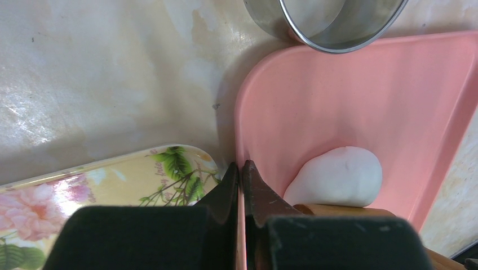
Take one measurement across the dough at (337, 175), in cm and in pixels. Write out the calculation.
Actual size ≈ 6.5 cm
Endpoints: (296, 175), (383, 177)
Size in the image = sqrt((383 - 296)^2 + (177 - 175)^2) = 87 px
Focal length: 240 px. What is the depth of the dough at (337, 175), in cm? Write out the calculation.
Depth = focal length * actual size / size in the image = 240 * 6.5 / 87 = 17.9 cm
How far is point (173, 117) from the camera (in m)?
0.12
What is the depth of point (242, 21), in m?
0.12
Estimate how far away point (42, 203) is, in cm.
11.3
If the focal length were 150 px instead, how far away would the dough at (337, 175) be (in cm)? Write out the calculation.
Depth = focal length * actual size / size in the image = 150 * 6.5 / 87 = 11.2 cm
